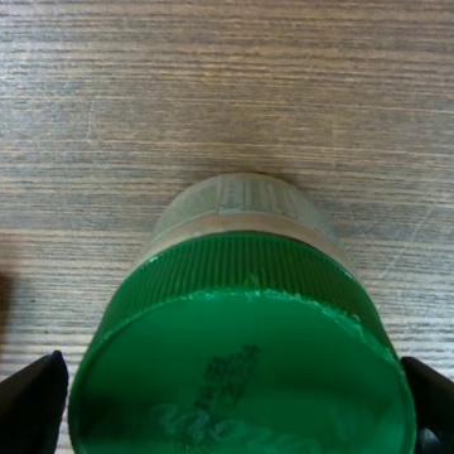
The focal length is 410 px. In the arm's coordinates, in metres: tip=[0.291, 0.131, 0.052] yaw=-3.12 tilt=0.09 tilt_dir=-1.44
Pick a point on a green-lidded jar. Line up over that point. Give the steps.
Green-lidded jar: at (240, 363)
Where the gripper would land: (228, 376)
Error right in the picture ~ 0.002 m
Error up in the picture ~ 0.018 m
Picture right, in the arm's axes = (cos(yaw), sin(yaw)) = (cos(-3.12), sin(-3.12)) = (-1.000, -0.022)
Picture up, in the arm's axes = (-sin(yaw), cos(yaw)) = (0.022, -1.000)
Move = error right * picture right + error up * picture up = 0.002 * (-1.000, -0.022) + 0.018 * (0.022, -1.000) = (-0.002, -0.018) m
Target = tip + move = (0.291, 0.131) + (-0.002, -0.018) = (0.289, 0.113) m
Length of the move = sqrt((-0.002)**2 + (-0.018)**2) = 0.018 m
Lined up to begin with (within 0.02 m)? 0.018 < 0.02, so yes
